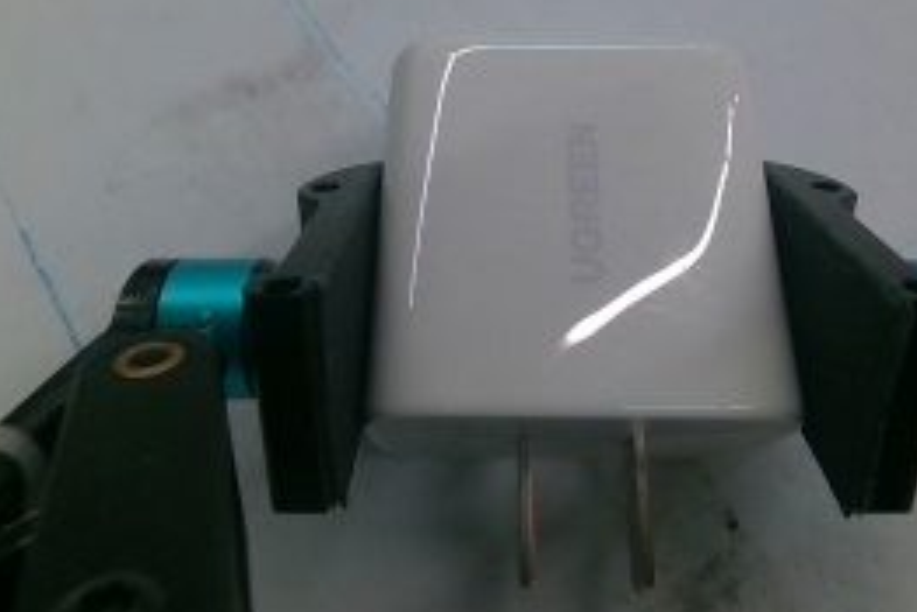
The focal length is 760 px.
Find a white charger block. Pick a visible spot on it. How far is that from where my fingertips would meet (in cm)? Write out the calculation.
Where the fingertips would meet: at (570, 259), depth ~ 11.2 cm
White charger block: at (579, 299), depth ~ 8.1 cm
Ahead = object depth - fingertip depth = 8.1 - 11.2 = -3.1 cm
Right of the fingertips ~ -0.2 cm
Down from the fingertips ~ 0.2 cm
Distance = sqrt(ahead**2 + right**2 + down**2) = sqrt((-3.1)**2 + (-0.2)**2 + 0.2**2) = 3.1 cm
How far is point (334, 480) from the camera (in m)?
0.072
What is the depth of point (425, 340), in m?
0.079
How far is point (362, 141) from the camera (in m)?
0.121
